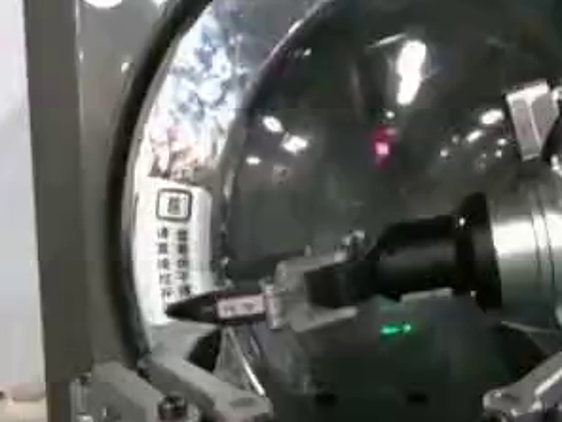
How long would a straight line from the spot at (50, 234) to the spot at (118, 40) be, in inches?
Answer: approximately 6.2 in
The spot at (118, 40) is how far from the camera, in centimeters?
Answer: approximately 47.7 cm
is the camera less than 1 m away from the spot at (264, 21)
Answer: yes
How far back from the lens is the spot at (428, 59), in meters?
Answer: approximately 0.522 m
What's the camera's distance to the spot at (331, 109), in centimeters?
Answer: approximately 51.9 cm
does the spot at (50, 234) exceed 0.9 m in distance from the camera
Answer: no
